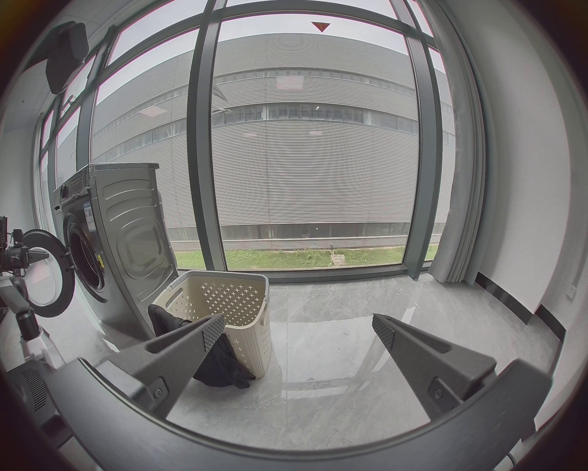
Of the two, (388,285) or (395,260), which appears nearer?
(388,285)

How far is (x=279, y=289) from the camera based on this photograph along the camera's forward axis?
1037 mm

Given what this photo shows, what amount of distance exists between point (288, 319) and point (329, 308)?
244 mm

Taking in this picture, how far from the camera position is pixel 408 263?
109.7 cm

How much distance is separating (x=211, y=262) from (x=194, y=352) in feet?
3.324

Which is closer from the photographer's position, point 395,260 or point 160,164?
point 160,164

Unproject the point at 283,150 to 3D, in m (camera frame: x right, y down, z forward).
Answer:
(-0.066, -0.509, 0.883)

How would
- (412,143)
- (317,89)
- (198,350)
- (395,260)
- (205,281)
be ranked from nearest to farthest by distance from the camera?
1. (198,350)
2. (205,281)
3. (317,89)
4. (412,143)
5. (395,260)

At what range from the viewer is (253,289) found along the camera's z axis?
0.601m

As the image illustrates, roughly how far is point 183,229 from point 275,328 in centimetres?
91.0

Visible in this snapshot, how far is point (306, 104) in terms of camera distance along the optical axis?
783 millimetres

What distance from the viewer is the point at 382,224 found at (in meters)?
1.063

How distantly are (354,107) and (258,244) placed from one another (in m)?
1.104

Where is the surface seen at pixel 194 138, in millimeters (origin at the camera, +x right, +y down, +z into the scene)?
(-541, -528, 697)

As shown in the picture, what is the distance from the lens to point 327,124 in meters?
0.834

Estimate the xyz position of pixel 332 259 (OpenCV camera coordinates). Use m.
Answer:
(0.280, 0.181, 1.140)

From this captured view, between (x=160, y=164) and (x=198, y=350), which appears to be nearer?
(x=198, y=350)

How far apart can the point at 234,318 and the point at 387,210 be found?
3.815 ft

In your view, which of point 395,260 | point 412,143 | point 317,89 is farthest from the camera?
point 395,260

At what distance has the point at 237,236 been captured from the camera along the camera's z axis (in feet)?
3.471

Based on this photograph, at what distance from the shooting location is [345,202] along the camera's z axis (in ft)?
3.300

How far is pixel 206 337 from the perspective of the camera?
7.5 centimetres

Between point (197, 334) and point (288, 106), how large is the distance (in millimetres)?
1086
